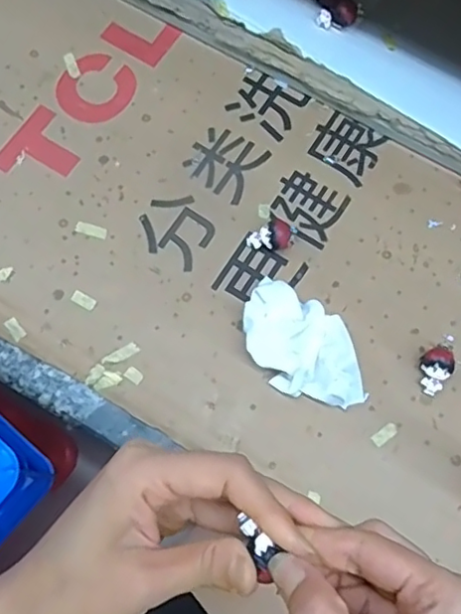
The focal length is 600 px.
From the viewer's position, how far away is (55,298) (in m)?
0.40

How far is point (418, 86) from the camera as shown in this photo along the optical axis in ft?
1.43

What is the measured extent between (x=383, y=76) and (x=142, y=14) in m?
0.19

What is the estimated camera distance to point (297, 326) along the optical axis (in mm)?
373

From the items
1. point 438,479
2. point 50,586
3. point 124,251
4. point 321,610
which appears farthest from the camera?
point 124,251

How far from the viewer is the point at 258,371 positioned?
0.38 metres

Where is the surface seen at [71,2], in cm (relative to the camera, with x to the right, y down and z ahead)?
(-12.2, -23.3, 46.1)

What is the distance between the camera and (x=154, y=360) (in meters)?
0.39

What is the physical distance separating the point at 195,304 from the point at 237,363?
0.05 m

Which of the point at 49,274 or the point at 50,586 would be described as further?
the point at 49,274

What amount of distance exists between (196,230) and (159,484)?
21.2 cm

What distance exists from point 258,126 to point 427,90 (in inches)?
4.96

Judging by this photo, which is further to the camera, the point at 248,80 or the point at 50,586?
the point at 248,80

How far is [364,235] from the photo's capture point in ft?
1.36

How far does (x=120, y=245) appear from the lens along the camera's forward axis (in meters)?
0.41

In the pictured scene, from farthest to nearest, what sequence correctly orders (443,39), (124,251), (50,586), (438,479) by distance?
(443,39)
(124,251)
(438,479)
(50,586)

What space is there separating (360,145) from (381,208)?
0.05m

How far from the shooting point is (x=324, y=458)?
36.8 centimetres

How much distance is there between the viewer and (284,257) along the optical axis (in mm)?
408

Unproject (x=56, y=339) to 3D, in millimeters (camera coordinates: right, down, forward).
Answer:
(-112, 21, 389)

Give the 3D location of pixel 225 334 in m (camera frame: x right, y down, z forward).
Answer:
(-0.003, 0.018, 0.390)

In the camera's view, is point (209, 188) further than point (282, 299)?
Yes

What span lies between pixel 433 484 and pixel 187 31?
0.36 m
